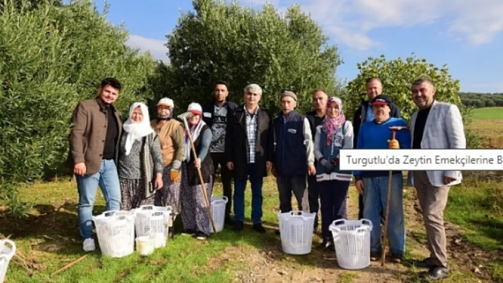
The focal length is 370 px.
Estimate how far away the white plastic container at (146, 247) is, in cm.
541.8
